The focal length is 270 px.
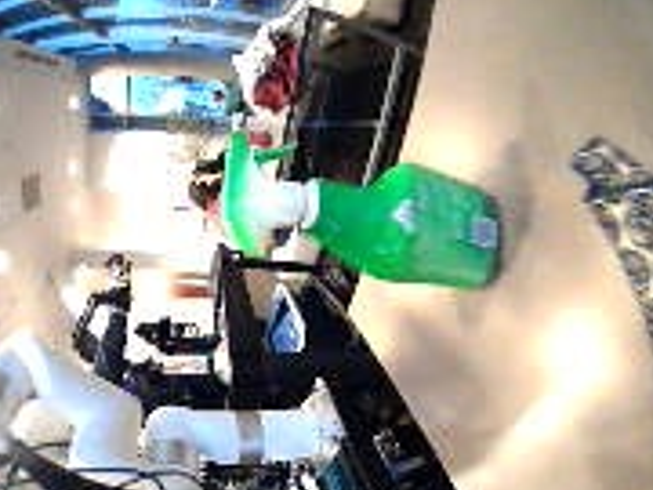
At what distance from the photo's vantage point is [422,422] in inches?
12.53

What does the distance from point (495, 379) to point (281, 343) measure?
2.914ft

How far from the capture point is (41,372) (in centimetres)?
22.3

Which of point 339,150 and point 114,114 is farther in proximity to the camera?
point 114,114

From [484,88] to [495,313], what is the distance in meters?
0.28

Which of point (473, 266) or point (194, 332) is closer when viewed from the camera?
point (473, 266)

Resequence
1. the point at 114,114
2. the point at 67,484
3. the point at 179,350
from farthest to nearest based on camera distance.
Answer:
1. the point at 114,114
2. the point at 179,350
3. the point at 67,484

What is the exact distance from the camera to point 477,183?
320mm

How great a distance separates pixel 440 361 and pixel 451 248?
0.542ft

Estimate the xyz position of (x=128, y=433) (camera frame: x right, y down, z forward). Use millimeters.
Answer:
(-269, 253, 254)

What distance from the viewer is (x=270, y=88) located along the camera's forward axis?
1264 millimetres

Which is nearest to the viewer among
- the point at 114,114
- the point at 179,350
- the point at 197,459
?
the point at 197,459

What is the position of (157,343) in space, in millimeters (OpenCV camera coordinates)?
(-774, 432, 1049)

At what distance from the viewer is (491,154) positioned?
0.30 m

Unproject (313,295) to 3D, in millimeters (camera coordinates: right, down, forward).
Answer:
(-47, 197, 1064)

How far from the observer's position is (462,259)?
9.98 inches

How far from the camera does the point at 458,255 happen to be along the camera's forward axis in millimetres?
250

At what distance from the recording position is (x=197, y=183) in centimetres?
170.9

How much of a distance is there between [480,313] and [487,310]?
0.01m

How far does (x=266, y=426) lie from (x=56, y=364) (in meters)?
0.36

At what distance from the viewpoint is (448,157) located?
0.37 meters

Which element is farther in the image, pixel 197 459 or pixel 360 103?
pixel 360 103

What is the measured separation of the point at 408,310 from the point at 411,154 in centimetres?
24.4
